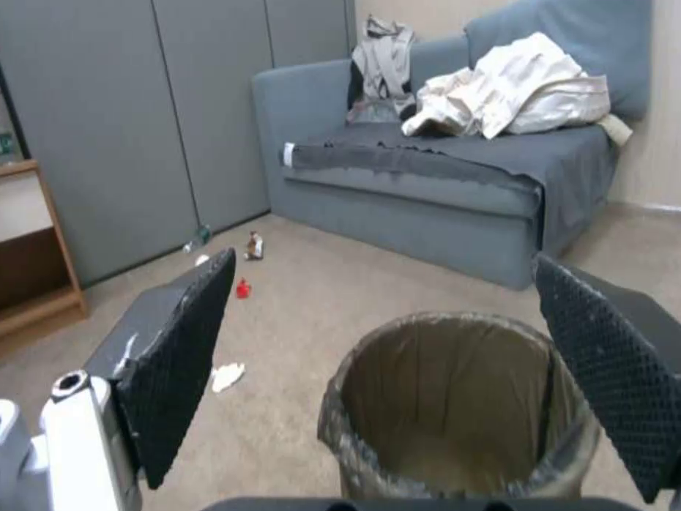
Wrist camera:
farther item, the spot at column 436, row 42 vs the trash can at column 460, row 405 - The spot at column 436, row 42.
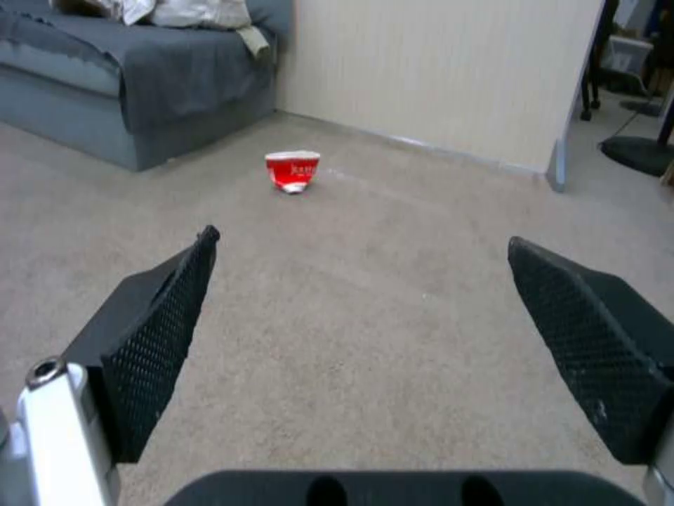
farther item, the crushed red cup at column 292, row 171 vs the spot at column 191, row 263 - The crushed red cup at column 292, row 171.
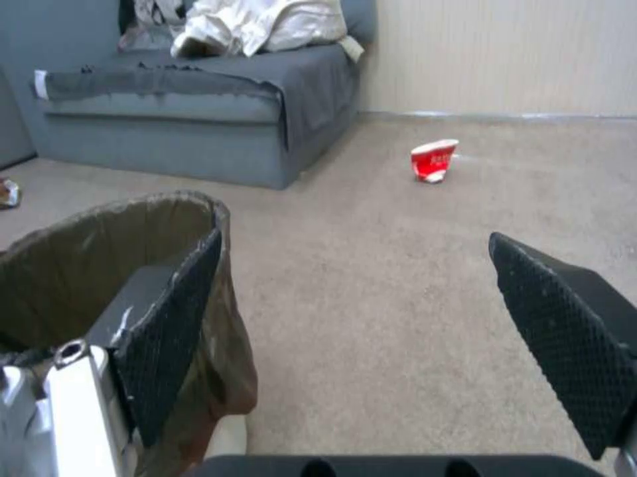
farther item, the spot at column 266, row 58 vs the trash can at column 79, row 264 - The spot at column 266, row 58.
